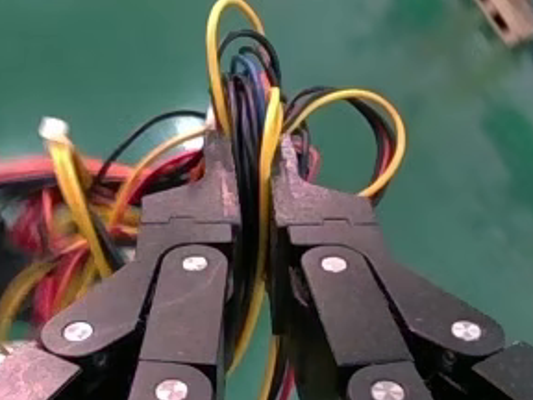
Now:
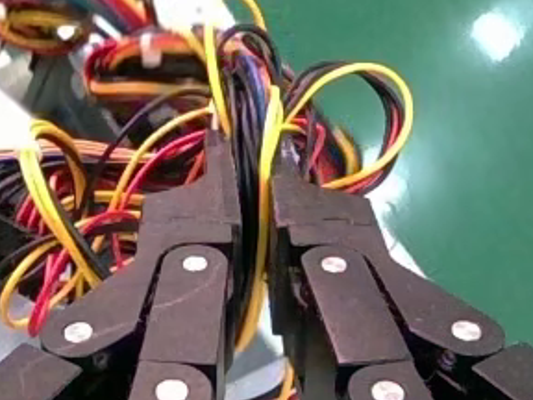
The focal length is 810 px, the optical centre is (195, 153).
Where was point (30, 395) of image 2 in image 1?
on the gripper
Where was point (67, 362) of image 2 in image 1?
on the gripper
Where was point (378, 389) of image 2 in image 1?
on the gripper
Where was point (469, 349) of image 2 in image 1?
on the gripper
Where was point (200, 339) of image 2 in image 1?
on the gripper
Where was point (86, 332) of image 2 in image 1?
on the gripper
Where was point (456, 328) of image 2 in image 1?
on the gripper
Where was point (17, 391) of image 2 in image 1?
on the gripper
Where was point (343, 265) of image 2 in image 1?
on the gripper
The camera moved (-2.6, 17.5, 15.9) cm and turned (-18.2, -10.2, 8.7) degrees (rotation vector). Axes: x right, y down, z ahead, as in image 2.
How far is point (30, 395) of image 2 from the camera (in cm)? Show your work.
In image 1: it moves with the camera, so can't triangulate
Depth ≈ 8.9 cm
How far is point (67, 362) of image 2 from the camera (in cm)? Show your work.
In image 1: it moves with the camera, so can't triangulate
Depth ≈ 9.5 cm
